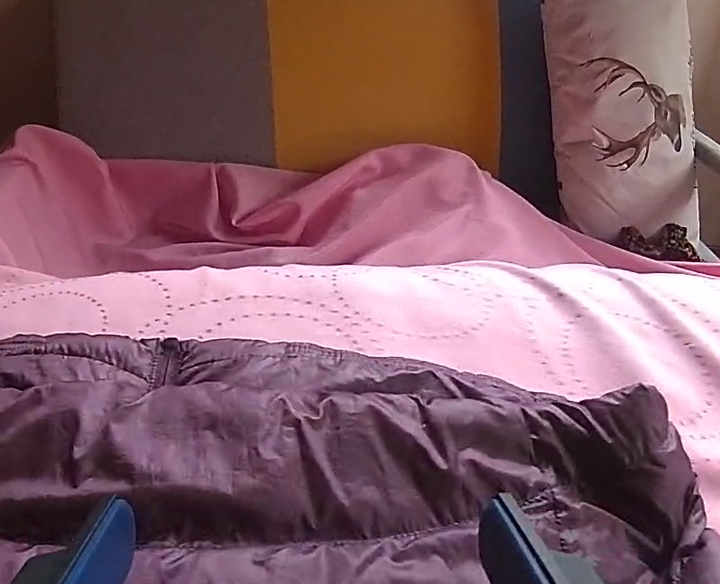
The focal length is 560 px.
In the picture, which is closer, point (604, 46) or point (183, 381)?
point (183, 381)

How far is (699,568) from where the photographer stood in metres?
0.161

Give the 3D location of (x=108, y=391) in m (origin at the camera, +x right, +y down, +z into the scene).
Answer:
(-0.095, 0.036, 0.192)

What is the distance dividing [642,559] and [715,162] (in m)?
0.949

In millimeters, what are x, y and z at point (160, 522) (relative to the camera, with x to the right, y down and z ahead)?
(-63, 73, 157)

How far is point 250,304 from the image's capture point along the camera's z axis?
0.361m

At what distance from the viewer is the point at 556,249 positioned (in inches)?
30.74

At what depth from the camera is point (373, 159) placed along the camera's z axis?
0.859m

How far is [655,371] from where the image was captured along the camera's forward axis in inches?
12.46

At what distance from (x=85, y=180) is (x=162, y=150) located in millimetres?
145

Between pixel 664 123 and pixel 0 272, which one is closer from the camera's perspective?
pixel 0 272

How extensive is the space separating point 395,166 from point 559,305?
53.9 centimetres

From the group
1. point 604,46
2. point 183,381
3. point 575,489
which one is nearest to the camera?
point 575,489

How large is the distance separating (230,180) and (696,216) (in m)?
0.836

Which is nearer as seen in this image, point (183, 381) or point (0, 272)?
point (183, 381)

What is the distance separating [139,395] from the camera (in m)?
0.193

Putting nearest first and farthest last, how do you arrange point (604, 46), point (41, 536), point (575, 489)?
point (41, 536) < point (575, 489) < point (604, 46)

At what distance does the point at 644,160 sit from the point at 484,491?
835 mm

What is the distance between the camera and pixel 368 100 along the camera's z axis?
0.895m

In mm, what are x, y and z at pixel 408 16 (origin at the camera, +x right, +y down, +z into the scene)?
(90, -464, 852)

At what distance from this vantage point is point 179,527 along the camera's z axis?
15.8 cm

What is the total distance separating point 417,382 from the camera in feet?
0.752

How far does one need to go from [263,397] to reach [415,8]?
0.843 metres
